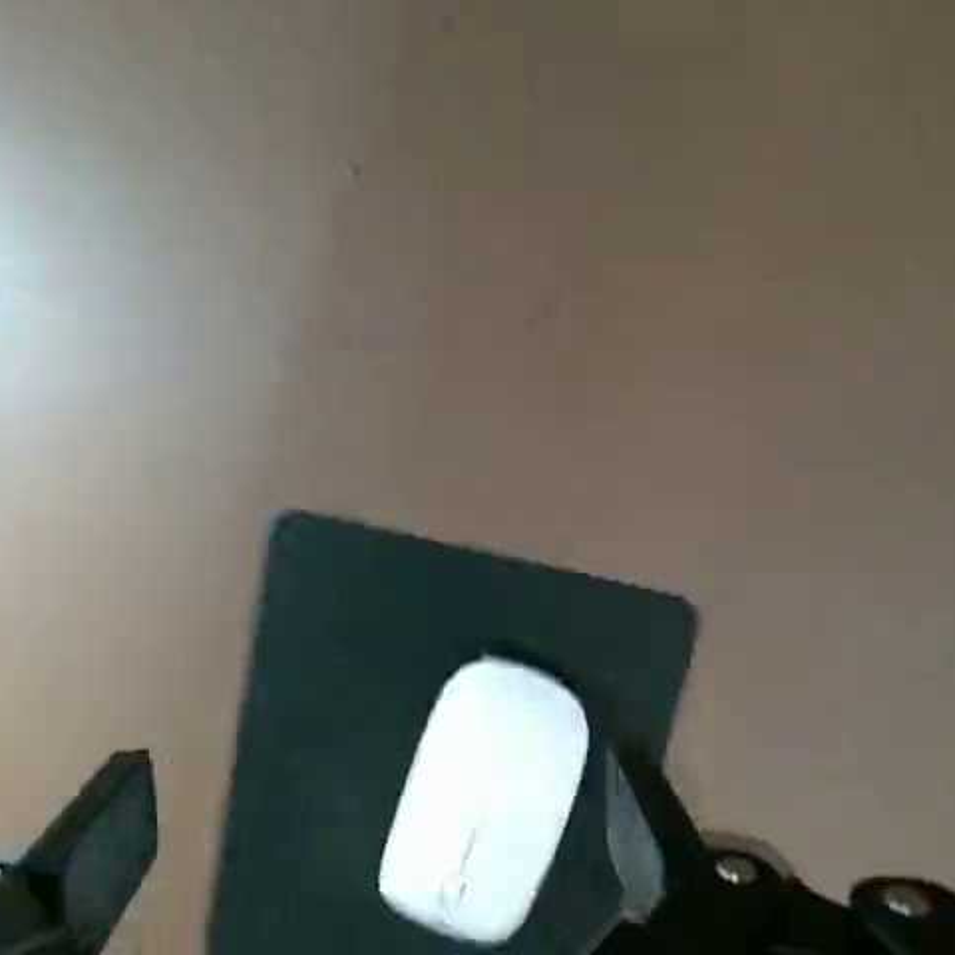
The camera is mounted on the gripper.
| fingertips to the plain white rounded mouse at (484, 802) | 125 millimetres |
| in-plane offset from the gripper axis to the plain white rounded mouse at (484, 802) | right 27 millimetres / down 68 millimetres |
